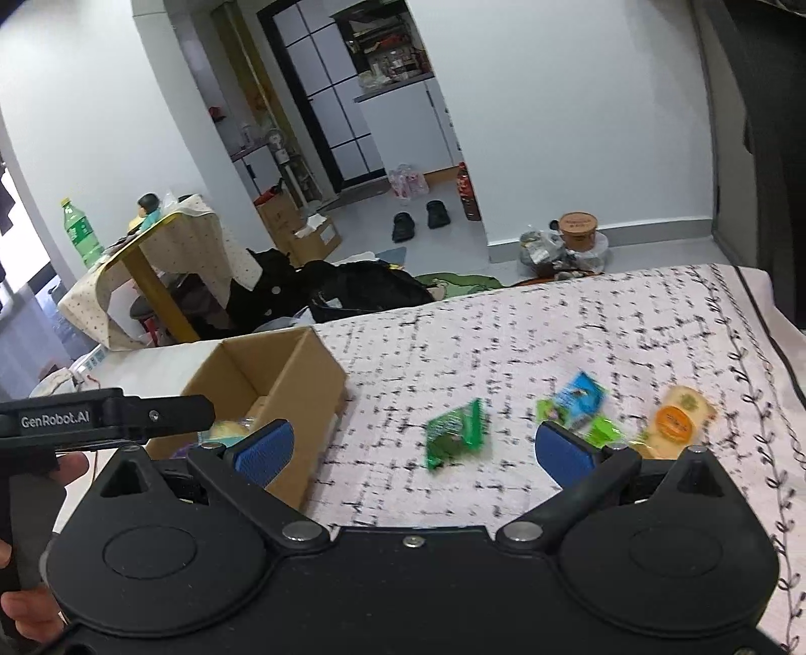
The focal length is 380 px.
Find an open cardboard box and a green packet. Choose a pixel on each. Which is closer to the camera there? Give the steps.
Open cardboard box: at (297, 363), depth ≈ 34.6 cm
Green packet: at (454, 434), depth ≈ 29.2 cm
Depths: 29.2 < 34.6
Answer: green packet
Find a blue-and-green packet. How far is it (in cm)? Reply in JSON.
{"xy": [580, 398], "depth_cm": 27.4}
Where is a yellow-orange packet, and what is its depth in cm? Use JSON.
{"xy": [678, 416], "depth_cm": 20.9}
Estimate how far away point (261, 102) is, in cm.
264.5
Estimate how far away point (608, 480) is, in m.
0.07
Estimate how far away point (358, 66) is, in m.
2.41
